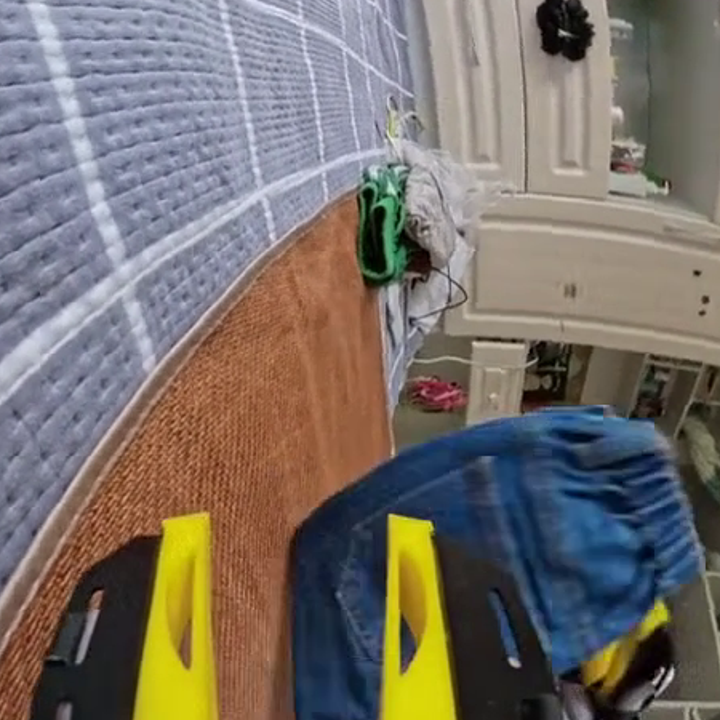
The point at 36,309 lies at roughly 17.6 cm from the camera.
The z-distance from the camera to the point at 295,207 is 58.0 cm.
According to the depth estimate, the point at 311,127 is 65.3 cm from the camera.
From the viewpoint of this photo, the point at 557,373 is 323.2 cm away.
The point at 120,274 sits 24.0 cm from the camera.
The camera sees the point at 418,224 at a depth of 132.9 cm.
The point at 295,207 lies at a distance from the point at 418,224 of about 81.4 cm.
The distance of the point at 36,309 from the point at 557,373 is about 344.6 cm.
